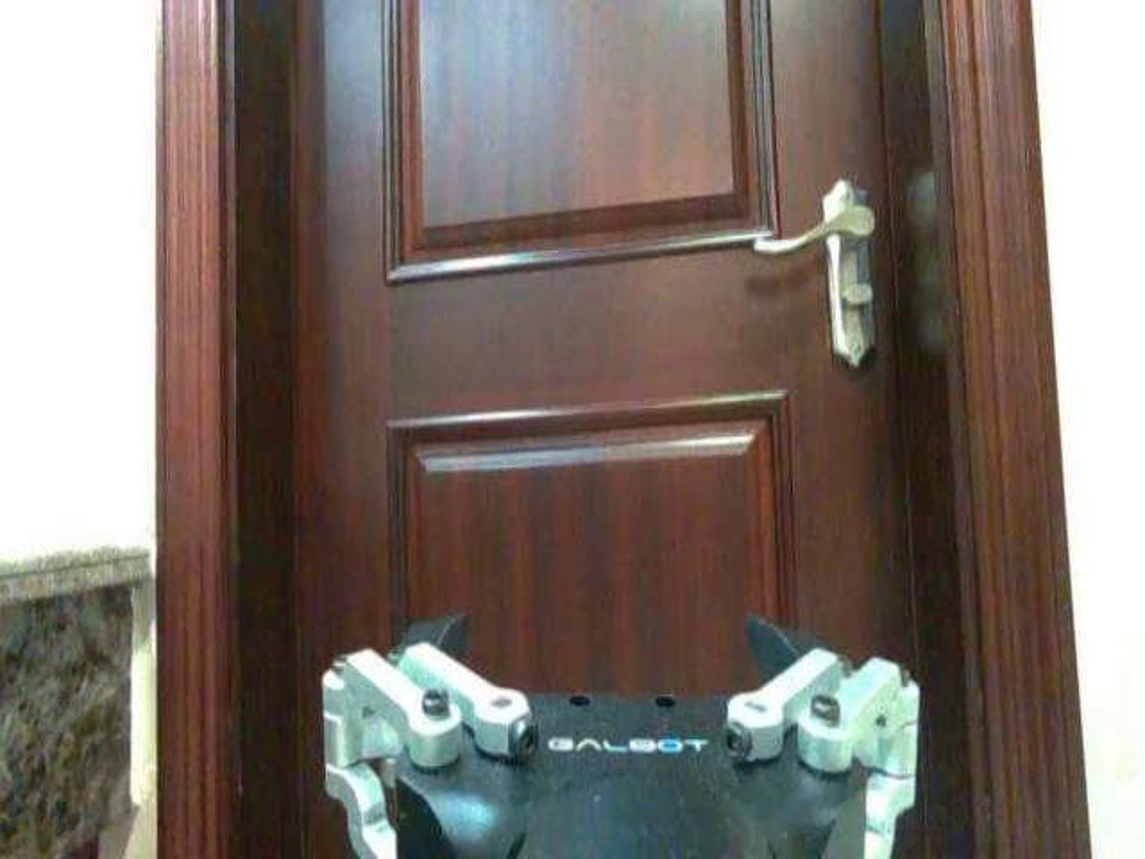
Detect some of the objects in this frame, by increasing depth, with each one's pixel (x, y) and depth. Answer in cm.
1. silver door handle: [847, 226]; 58.4 cm
2. brown wooden door: [553, 392]; 65.3 cm

